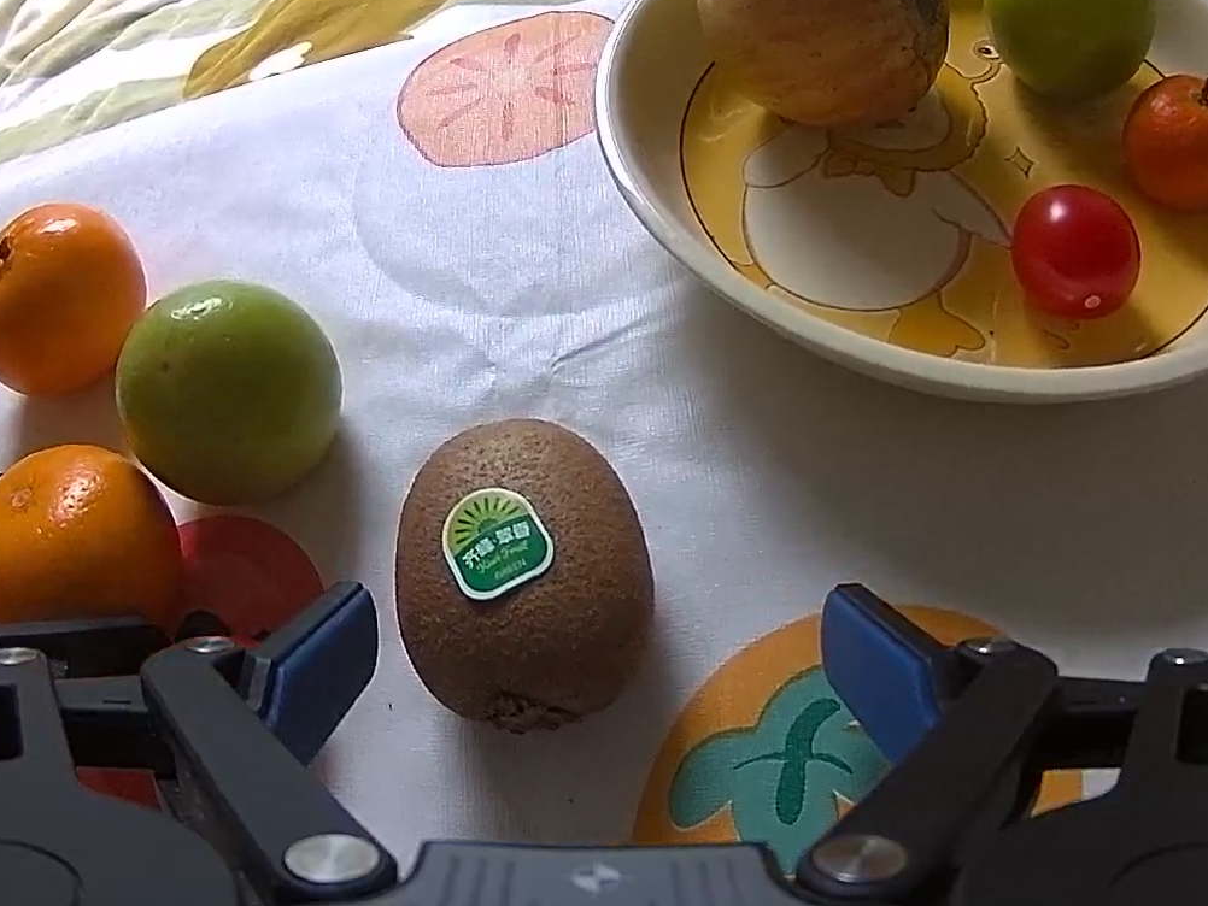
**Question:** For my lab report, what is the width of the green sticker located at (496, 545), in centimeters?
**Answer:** About 1.8 cm across.

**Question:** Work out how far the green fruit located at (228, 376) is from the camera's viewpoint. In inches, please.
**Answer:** Close to 7.3 in.

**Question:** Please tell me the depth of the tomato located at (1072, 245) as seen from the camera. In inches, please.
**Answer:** Looks like 7.0 in.

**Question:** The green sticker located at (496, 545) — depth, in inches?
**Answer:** That's 6.1 in.

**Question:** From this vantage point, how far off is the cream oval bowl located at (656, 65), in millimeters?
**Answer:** 242 mm or so.

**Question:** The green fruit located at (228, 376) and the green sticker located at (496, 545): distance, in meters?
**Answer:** Looks like 0.076 m.

